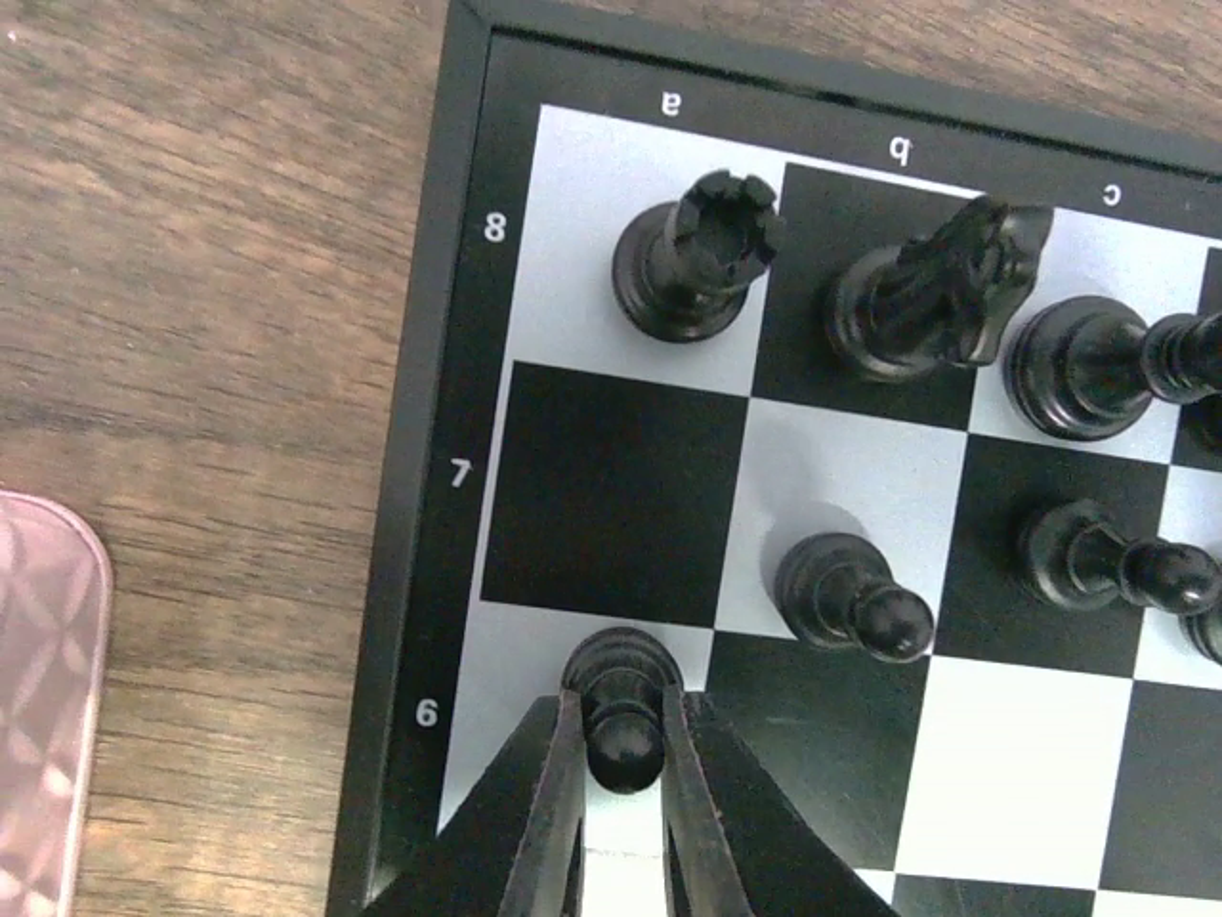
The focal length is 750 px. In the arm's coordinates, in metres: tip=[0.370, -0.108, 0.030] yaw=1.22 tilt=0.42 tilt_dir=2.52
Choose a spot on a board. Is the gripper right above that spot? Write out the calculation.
Board: at (592, 476)
Spot straight below the gripper: (623, 737)
Error right in the image ≈ -0.003 m
Error up in the image ≈ 0.033 m
Image right, in the arm's axes = (cos(yaw), sin(yaw)) = (cos(1.22), sin(1.22)) = (0.344, 0.939)
Image up, in the arm's axes = (-sin(yaw), cos(yaw)) = (-0.939, 0.344)
Move = error right × image right + error up × image up = -0.003 × (0.344, 0.939) + 0.033 × (-0.939, 0.344) = (-0.032, 0.009) m
New position = tip + move = (0.370, -0.108) + (-0.032, 0.009) = (0.338, -0.099) m
Length of the move = √((-0.032)² + 0.009²) = 0.033 m
Lined up (within 0.02 m)? 0.033 ≥ 0.02, so no
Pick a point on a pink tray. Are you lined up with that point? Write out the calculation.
Pink tray: at (52, 558)
Spot straight below the gripper: (623, 737)
Error right in the image ≈ -0.073 m
Error up in the image ≈ 0.023 m
Image right, in the arm's axes = (cos(yaw), sin(yaw)) = (cos(1.22), sin(1.22)) = (0.344, 0.939)
Image up, in the arm's axes = (-sin(yaw), cos(yaw)) = (-0.939, 0.344)
Move = error right × image right + error up × image up = -0.073 × (0.344, 0.939) + 0.023 × (-0.939, 0.344) = (-0.047, -0.061) m
New position = tip + move = (0.370, -0.108) + (-0.047, -0.061) = (0.323, -0.169) m
Length of the move = √((-0.047)² + (-0.061)²) = 0.077 m
Lined up (within 0.02 m)? 0.077 ≥ 0.02, so no
